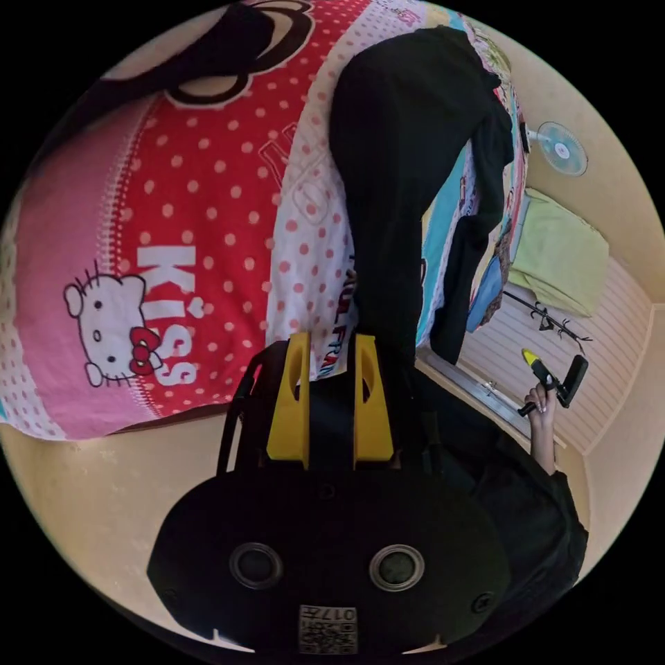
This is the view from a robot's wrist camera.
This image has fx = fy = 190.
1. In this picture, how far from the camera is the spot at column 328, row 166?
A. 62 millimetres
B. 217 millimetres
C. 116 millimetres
C.
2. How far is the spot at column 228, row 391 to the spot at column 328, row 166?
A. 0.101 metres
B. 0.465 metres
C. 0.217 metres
C.
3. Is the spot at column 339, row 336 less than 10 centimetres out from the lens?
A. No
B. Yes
A.
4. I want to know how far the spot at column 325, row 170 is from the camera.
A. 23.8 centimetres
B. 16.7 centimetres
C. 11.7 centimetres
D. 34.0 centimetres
C.
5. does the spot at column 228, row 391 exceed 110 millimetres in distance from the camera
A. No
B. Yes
B.
